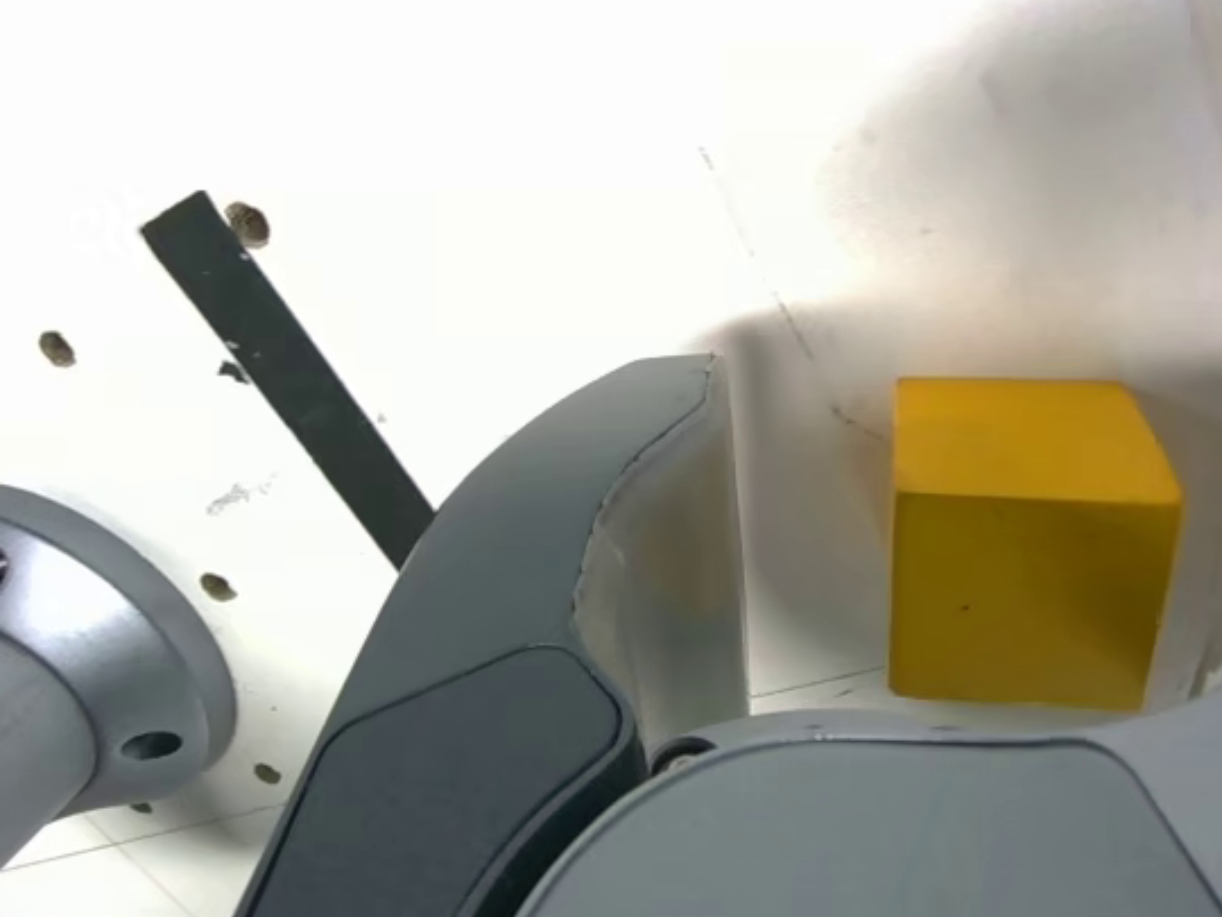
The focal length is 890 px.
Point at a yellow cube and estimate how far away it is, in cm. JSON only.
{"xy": [1033, 544], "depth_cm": 12.7}
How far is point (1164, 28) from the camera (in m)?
0.13
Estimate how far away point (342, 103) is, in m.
0.16
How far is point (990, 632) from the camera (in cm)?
13.5
